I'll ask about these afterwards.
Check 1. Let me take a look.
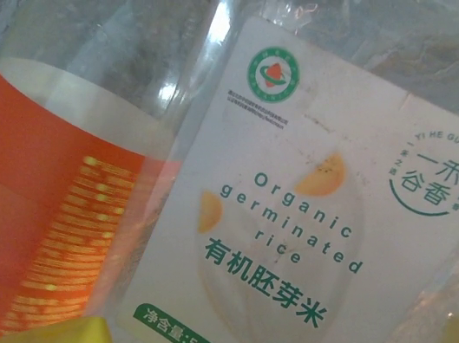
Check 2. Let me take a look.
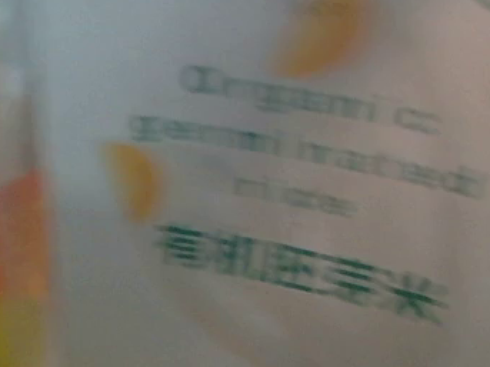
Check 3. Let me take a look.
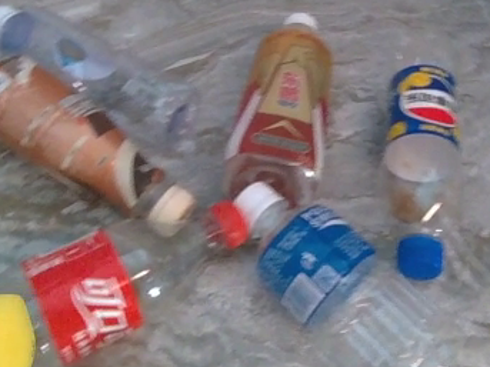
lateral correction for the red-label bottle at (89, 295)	left
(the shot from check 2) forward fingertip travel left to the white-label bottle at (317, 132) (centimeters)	3.3
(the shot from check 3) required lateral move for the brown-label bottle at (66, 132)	left
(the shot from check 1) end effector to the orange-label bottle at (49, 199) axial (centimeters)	0.9
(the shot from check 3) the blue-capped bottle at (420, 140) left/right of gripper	right
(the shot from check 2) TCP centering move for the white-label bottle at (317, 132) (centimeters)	right: 0.3 / up: 2.0
